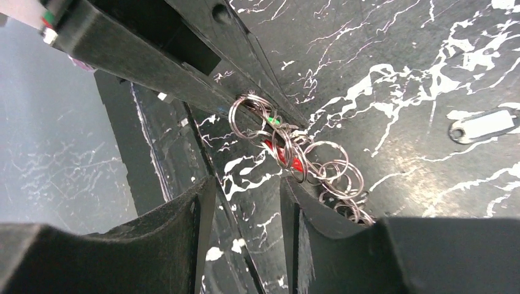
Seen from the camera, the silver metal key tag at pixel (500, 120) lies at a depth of 212 millimeters.
